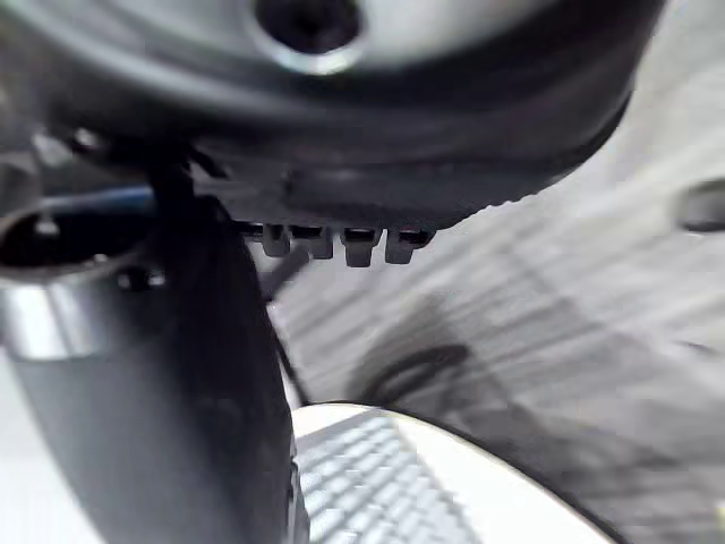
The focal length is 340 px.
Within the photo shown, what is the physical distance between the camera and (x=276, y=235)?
0.107 meters

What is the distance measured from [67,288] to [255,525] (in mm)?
64

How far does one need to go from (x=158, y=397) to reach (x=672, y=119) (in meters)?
0.308

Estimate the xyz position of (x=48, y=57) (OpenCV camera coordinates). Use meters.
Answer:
(-0.038, -0.026, 0.039)

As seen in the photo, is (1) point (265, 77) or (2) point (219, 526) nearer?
(1) point (265, 77)

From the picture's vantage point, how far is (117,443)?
52 millimetres

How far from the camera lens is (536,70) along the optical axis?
4.4cm

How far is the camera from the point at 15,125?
128mm

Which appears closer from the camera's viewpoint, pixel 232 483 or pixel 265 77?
pixel 265 77

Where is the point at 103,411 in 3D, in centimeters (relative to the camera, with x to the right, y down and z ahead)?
(-3.9, 2.0, 5.0)

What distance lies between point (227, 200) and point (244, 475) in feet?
0.180

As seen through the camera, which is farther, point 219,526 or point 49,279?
point 219,526

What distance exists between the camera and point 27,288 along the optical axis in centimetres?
4.1

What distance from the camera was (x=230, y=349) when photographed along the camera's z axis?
65mm

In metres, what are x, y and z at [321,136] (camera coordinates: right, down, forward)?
(-0.007, -0.021, 0.050)

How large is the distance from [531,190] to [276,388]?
0.072m

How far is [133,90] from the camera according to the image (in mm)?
43

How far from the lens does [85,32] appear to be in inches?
1.46

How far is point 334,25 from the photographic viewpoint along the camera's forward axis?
0.129ft

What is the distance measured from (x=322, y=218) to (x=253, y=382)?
0.038m

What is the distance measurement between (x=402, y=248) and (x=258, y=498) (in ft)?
0.261
